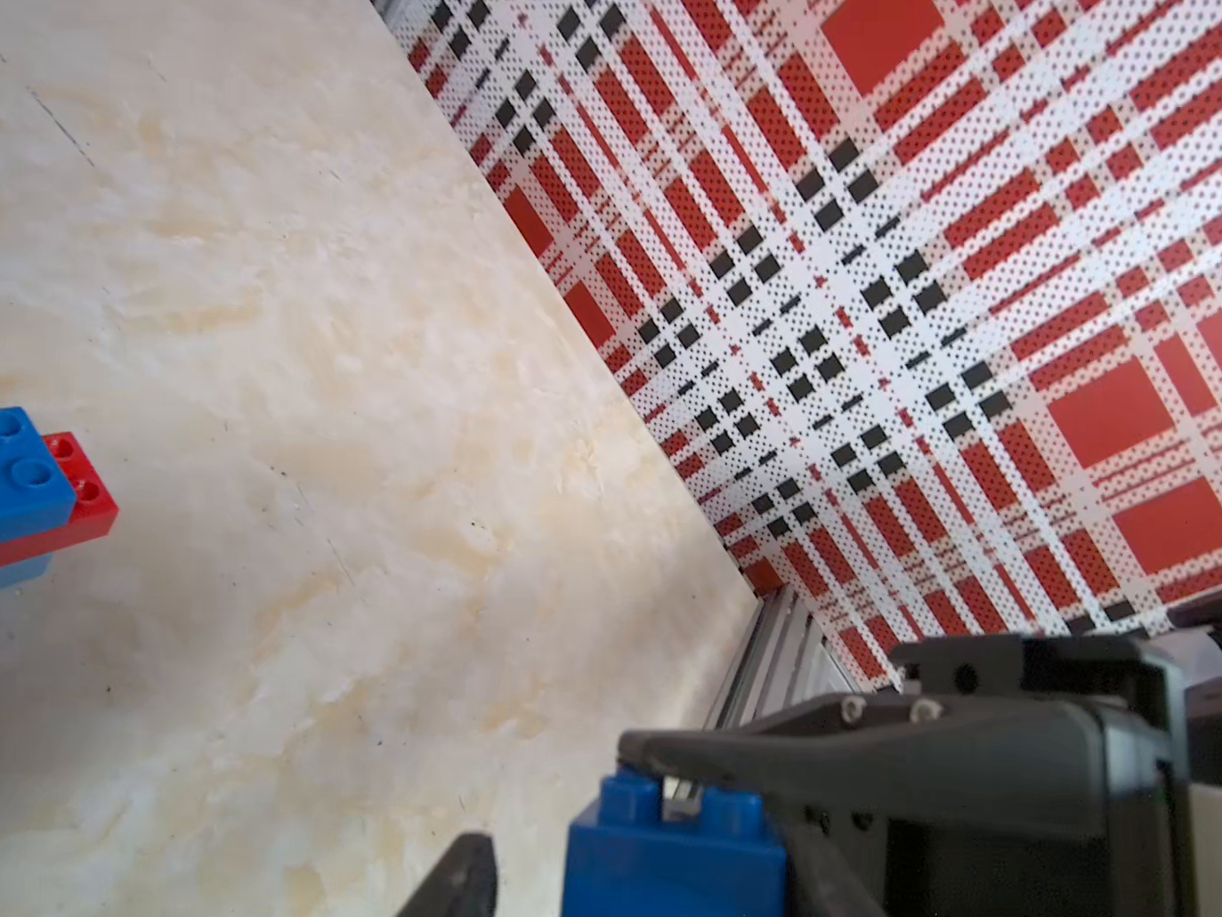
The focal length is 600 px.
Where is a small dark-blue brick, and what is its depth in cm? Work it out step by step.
Location: (670, 904)
Edge pixels: (566, 871), (783, 912)
Span in the image = sqrt((783 - 566)^2 + (912 - 871)^2) = 221 px
True span: about 3.2 cm
Depth = focal length * true span / span in the image = 600 * 3.2 / 221 = 8.7 cm
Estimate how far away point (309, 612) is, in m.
0.28
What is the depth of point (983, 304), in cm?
52.4
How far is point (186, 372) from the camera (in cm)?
28.8
